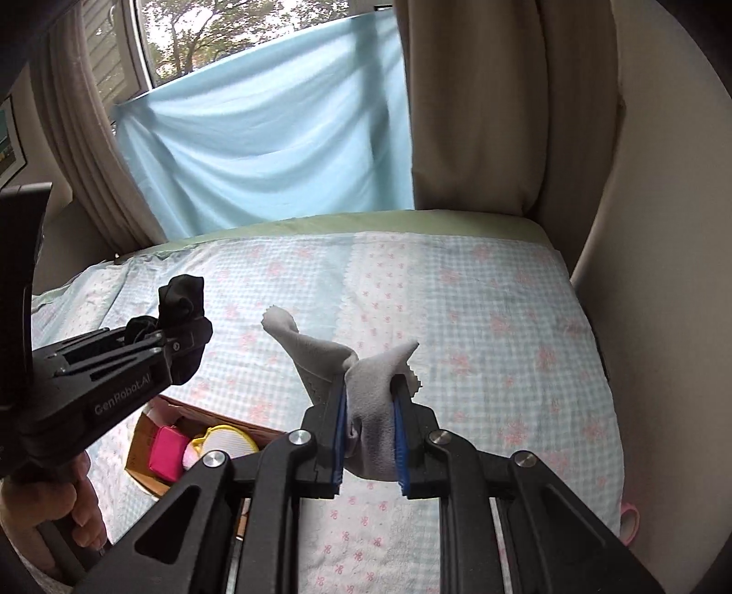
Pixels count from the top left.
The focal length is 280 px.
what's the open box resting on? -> a bed with a patterned sheet
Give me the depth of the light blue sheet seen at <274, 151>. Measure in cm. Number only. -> 86.9
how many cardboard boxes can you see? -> There is one cardboard box.
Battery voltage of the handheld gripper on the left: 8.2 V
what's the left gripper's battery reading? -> 8.2 V
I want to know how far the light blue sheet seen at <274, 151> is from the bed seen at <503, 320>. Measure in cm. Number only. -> 93.3
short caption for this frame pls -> Gripper holding up a grey cloth
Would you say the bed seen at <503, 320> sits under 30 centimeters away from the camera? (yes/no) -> No.
